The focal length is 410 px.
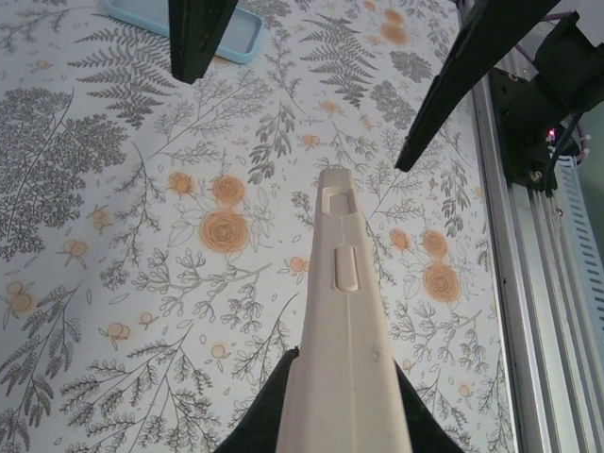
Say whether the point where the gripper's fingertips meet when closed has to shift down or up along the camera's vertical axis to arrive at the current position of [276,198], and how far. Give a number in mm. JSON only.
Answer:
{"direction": "up", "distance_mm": 59}

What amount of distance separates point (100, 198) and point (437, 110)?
276mm

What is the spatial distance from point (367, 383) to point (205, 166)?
0.324m

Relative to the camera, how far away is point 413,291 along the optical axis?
36.4 centimetres

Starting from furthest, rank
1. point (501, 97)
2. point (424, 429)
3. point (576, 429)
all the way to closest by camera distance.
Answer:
point (501, 97) > point (576, 429) > point (424, 429)

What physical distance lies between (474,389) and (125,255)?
30.0 cm

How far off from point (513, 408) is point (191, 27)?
14.53 inches

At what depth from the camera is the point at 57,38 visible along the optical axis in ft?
1.258

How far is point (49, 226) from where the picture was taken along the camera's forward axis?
304mm

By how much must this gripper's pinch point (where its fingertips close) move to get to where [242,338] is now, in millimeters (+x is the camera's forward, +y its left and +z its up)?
(208, 52, -48)

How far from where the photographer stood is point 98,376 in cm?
26.8

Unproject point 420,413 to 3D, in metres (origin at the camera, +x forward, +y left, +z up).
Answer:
(0.061, -0.018, -0.029)

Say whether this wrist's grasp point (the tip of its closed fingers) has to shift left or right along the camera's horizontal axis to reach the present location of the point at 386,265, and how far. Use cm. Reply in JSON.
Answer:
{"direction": "right", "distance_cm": 6.9}

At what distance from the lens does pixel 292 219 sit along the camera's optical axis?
1.193ft

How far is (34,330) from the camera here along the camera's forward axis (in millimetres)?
271

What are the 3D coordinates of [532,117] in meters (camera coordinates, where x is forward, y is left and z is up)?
(0.475, -0.280, 0.132)

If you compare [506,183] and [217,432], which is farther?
[506,183]

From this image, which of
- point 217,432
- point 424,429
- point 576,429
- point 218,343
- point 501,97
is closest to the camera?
point 424,429

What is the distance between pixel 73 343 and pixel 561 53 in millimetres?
517

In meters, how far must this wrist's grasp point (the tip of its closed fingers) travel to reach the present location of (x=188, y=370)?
0.217

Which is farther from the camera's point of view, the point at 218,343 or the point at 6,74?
the point at 6,74

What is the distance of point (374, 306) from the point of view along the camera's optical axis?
0.257 feet

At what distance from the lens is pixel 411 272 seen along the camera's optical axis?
0.373 m

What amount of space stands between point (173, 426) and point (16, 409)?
3.50 inches

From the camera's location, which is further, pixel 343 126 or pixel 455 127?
pixel 455 127

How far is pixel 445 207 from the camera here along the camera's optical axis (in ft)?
1.391

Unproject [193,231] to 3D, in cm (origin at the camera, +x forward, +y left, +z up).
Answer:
(33.2, 8.6, -0.4)
